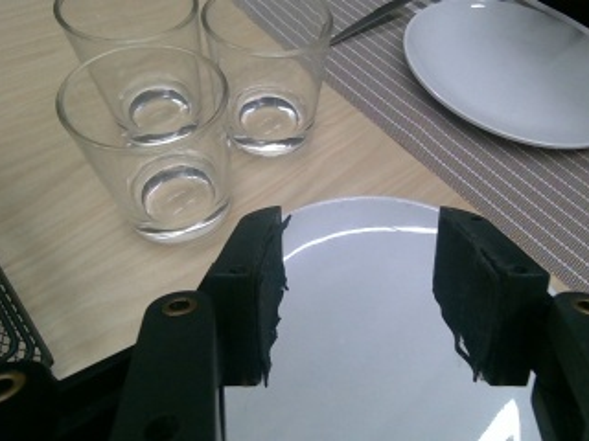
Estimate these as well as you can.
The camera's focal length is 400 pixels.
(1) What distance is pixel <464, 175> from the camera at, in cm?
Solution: 27.8 cm
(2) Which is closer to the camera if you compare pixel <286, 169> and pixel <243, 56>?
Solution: pixel <243, 56>
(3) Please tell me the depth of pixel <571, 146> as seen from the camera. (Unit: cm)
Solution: 27.5 cm
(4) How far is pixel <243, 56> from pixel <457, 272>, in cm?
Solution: 17.0 cm
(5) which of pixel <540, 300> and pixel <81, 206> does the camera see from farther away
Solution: pixel <81, 206>
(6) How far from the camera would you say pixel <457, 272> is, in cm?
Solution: 8.9 cm
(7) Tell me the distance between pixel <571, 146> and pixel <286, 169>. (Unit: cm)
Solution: 20.9 cm
